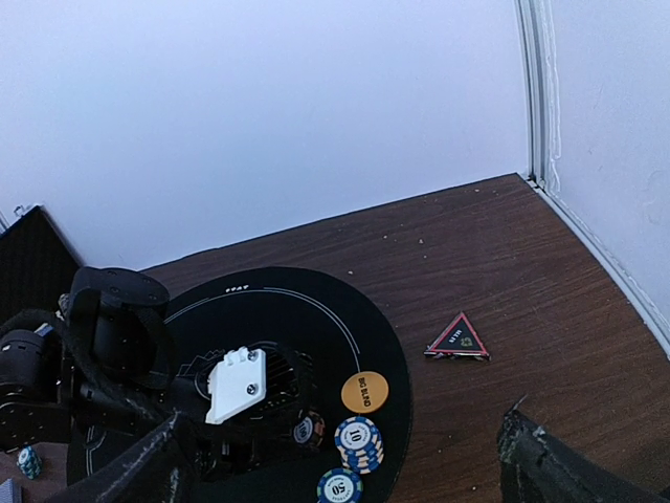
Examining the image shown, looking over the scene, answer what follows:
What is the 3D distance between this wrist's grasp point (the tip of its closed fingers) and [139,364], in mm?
181

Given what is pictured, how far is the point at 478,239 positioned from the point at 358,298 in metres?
0.190

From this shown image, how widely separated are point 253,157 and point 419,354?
0.411 metres

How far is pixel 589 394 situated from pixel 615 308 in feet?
0.384

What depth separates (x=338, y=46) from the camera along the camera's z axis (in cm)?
47.5

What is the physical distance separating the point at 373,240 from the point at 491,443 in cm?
34.9

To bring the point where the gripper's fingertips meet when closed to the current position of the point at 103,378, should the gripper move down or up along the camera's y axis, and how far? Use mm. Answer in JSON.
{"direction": "down", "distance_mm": 33}

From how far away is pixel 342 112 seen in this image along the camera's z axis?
53.5cm

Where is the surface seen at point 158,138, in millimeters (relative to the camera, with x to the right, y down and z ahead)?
(-315, -191, 542)

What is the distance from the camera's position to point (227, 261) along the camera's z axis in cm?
61.6

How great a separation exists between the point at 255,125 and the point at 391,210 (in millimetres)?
266

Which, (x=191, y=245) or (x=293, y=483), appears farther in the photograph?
(x=191, y=245)

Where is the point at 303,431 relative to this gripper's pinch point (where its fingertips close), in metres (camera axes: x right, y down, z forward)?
(-0.034, 0.105, 0.191)

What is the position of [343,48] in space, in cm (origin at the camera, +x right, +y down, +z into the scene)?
(0.6, -30.1, 47.7)

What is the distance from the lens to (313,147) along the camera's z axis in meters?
0.567

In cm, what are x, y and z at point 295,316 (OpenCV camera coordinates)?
(-5.8, 8.8, 45.5)

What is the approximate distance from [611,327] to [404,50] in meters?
0.469

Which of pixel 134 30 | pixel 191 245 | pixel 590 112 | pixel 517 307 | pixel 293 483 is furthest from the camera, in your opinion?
pixel 191 245

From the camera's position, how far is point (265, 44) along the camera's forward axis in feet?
1.535

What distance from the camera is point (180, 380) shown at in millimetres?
244

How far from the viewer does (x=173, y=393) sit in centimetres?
23.1

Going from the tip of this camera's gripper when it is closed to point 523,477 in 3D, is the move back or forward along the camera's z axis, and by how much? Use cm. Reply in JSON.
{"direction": "back", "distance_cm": 1.8}

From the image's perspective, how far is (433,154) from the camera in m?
0.578

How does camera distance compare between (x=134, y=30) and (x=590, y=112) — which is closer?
(x=590, y=112)

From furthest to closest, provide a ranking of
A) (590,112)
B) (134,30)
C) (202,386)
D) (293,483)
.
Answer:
(134,30)
(590,112)
(293,483)
(202,386)

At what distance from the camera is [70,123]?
50.4cm
